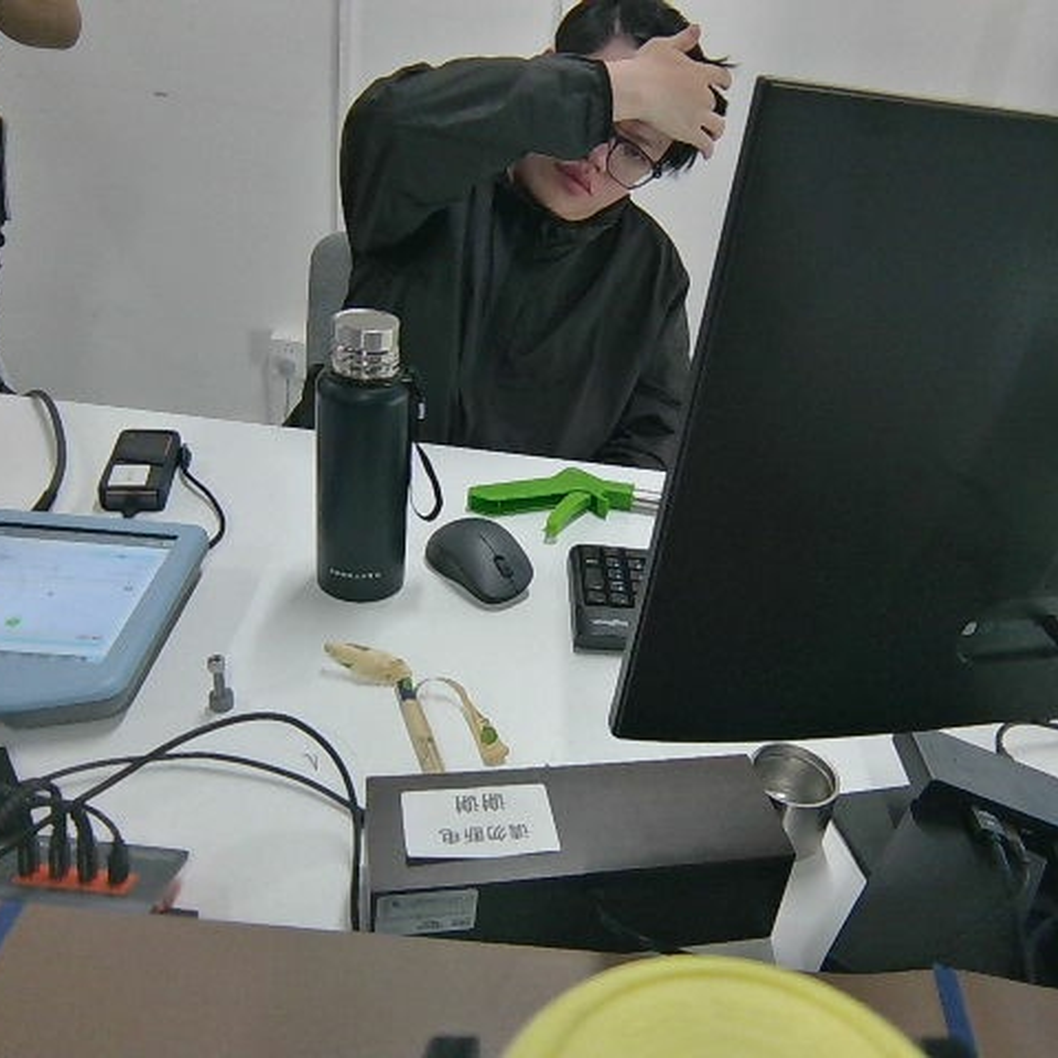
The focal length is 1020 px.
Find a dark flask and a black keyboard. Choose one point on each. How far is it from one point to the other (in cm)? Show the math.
Dark flask: pixel (362, 386), depth: about 73.4 cm
Black keyboard: pixel (607, 574), depth: about 86.4 cm
Gap in the image plane: about 22.6 cm
Depth gap = 86.4 - 73.4 = 13.0 cm
Distance = sqrt(gap in the image plane^2 + depth gap^2) = sqrt(22.6^2 + 13.0^2) = 26.1 cm
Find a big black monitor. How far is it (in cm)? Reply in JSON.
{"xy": [1003, 342], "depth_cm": 42.6}
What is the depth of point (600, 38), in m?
1.10
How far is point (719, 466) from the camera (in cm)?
43.0
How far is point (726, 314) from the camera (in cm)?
39.0
